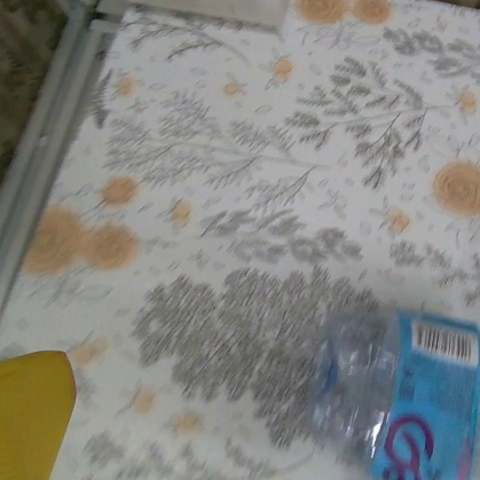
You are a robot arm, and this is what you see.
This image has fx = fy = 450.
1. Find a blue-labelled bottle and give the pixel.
[430, 388]
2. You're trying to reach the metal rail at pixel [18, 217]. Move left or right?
left
